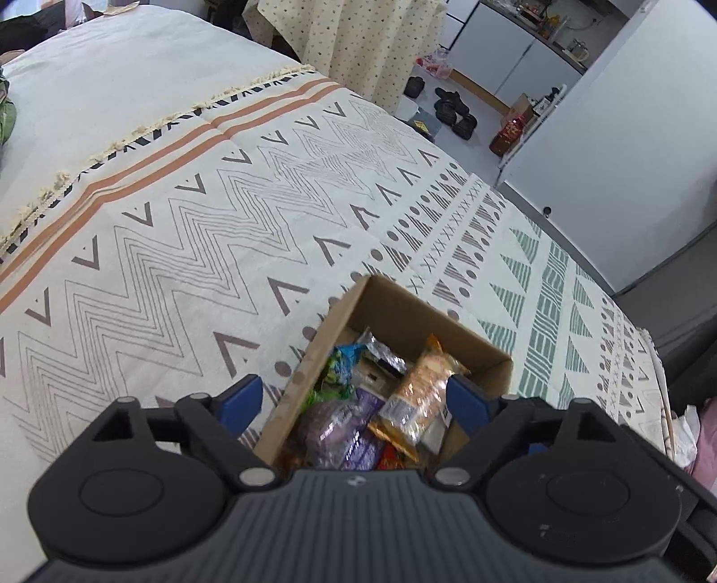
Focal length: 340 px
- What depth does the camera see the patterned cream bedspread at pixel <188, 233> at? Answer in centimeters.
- It's 32.9 centimeters away.
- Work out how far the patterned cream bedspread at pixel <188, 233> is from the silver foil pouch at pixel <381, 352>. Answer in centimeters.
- Roughly 24.0 centimeters.
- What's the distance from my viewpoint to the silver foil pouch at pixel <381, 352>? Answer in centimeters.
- It's 30.7 centimeters away.
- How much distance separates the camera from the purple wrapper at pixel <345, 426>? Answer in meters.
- Close to 0.225 meters.
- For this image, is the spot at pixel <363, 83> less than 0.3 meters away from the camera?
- nope
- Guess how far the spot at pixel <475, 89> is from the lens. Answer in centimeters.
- Roughly 208.2 centimeters.
